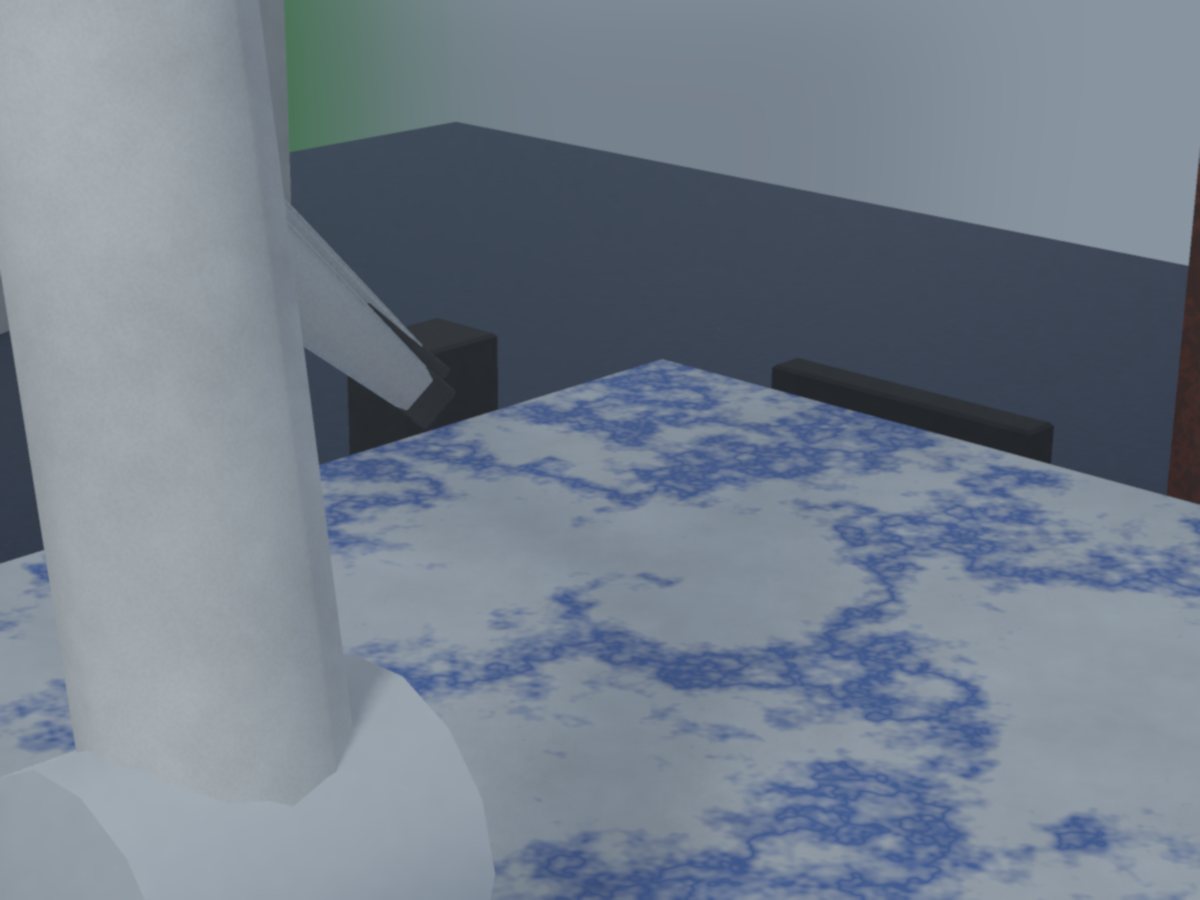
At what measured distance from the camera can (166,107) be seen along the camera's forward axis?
1.575 feet

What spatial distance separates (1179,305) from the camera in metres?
4.768

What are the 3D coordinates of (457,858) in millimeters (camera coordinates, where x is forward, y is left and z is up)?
(543, 34, -98)

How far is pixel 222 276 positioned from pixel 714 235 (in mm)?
4862

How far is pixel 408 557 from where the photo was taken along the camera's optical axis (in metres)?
1.112

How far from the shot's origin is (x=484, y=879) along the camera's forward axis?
54.9 cm

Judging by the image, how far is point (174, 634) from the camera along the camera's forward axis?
1.647ft

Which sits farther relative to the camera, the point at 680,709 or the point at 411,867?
the point at 680,709

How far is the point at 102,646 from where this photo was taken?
1.663ft

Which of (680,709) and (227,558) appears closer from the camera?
(227,558)

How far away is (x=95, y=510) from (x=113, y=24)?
0.346ft

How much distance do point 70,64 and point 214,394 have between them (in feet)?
0.250

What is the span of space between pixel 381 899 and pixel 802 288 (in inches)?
173.01

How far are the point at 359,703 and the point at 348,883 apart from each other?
4.7cm

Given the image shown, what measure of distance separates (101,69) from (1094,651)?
0.651 m

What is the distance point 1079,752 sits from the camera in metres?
0.918

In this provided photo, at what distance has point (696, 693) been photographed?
3.174 feet

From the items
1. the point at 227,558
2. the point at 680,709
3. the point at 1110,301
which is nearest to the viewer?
the point at 227,558

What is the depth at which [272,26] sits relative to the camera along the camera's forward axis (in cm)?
526.0

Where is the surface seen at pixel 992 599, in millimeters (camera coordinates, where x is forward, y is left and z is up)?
(1068, -184, -70)

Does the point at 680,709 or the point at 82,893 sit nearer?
the point at 82,893

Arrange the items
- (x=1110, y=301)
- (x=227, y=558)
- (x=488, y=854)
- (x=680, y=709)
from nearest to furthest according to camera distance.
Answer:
1. (x=227, y=558)
2. (x=488, y=854)
3. (x=680, y=709)
4. (x=1110, y=301)

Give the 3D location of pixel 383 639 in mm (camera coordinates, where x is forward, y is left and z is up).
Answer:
(1018, 97, -85)
